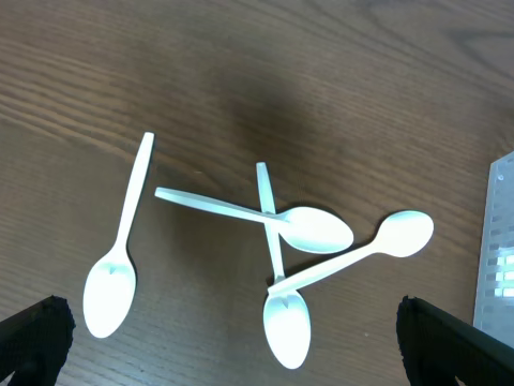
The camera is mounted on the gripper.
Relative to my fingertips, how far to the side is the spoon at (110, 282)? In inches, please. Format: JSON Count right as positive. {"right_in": -3.6}
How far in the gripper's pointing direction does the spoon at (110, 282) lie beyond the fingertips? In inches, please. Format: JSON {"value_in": 5.4}
